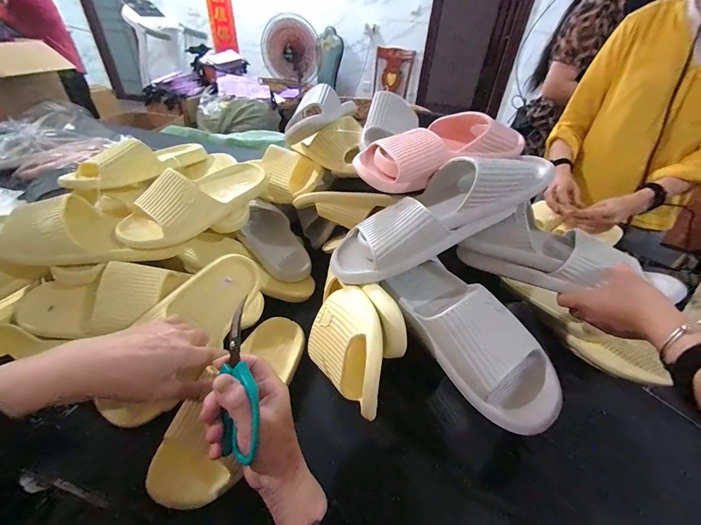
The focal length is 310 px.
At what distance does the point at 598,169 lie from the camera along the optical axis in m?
0.869

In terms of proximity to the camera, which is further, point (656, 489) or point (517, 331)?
point (656, 489)

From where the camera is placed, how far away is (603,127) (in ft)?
2.774

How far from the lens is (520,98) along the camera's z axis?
5.681 feet

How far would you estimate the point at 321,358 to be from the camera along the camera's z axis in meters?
0.370

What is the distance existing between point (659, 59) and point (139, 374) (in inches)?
47.35

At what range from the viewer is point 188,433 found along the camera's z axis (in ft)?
1.124

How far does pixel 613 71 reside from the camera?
32.59 inches

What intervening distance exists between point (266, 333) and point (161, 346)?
0.181 meters

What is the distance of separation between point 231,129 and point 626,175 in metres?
2.584

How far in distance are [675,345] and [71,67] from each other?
2.869m

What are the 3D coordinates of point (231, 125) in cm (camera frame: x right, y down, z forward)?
(-97.7, -112.7, 252.1)

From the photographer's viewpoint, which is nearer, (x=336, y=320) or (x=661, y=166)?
(x=336, y=320)

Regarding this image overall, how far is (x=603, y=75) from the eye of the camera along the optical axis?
0.844 meters

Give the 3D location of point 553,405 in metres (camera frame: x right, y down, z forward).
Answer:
(0.207, 0.146, 0.314)

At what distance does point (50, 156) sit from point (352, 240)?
950mm

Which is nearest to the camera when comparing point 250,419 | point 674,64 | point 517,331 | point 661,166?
point 250,419

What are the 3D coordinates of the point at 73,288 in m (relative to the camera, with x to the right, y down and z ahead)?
(-0.418, 0.039, 0.465)

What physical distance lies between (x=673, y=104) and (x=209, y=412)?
3.768 feet

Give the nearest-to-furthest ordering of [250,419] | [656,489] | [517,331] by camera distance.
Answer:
[250,419]
[517,331]
[656,489]

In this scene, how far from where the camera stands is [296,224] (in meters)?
0.814

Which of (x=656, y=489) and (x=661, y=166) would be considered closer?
(x=656, y=489)

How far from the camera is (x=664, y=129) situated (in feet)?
2.526
